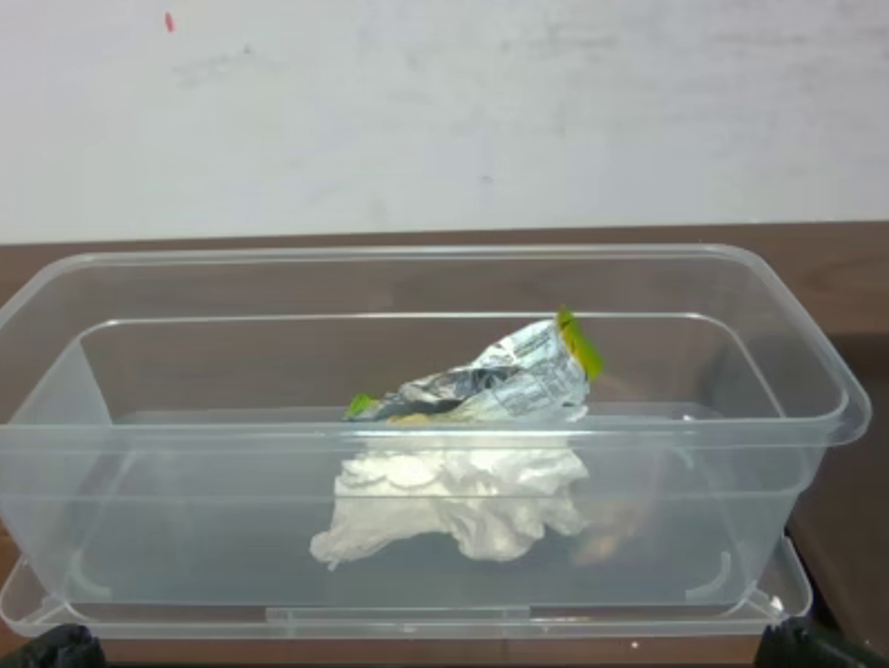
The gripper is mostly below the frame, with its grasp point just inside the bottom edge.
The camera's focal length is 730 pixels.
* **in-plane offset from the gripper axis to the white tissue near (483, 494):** right: 0.020m, down: 0.064m
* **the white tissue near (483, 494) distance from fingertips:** 0.153m
